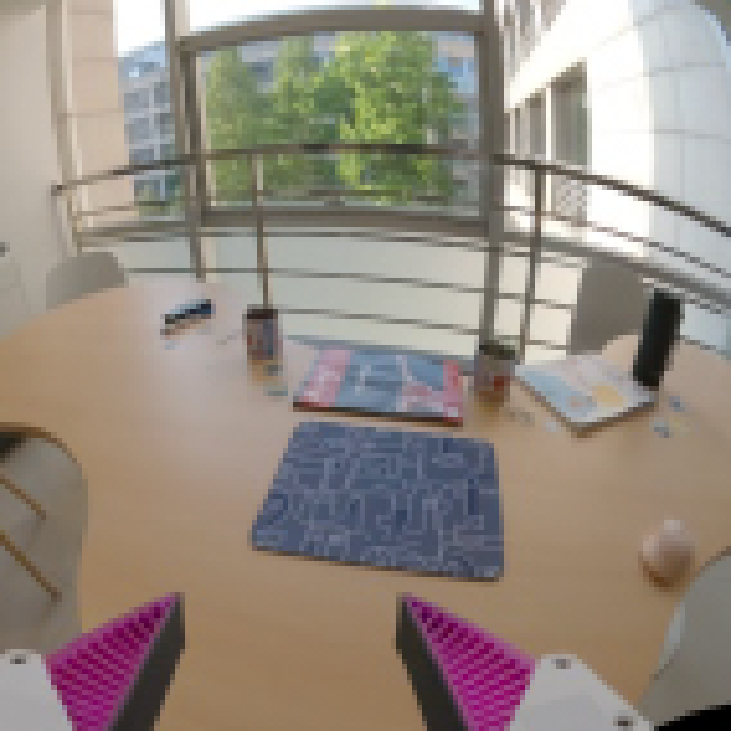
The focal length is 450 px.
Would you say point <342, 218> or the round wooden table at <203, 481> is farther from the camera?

Point <342, 218>.

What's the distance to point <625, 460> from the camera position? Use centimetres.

About 64.2 centimetres.

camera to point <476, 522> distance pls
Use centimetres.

About 52.6 centimetres.

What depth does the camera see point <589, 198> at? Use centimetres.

About 179.2 centimetres.

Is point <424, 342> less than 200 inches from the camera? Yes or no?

Yes.

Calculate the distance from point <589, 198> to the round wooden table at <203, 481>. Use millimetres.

About 2012 millimetres.

